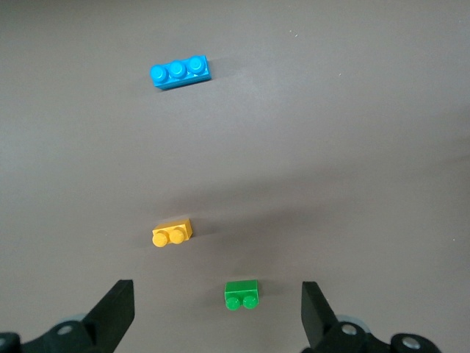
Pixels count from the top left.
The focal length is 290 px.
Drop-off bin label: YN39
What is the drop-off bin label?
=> YN39
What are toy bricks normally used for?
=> Building things in play
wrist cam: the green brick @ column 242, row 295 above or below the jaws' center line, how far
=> 0.186 m down
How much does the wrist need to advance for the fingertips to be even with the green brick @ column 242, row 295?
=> 0.353 m
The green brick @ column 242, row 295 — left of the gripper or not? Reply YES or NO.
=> NO
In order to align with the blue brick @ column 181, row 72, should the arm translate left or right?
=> left
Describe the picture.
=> Three colourful toy bricks lie spread out on a plain grey surface, with two black gripper fingers at the bottom edge.
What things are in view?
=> Blue, yellow and green bricks, black gripper fingers, grey surface
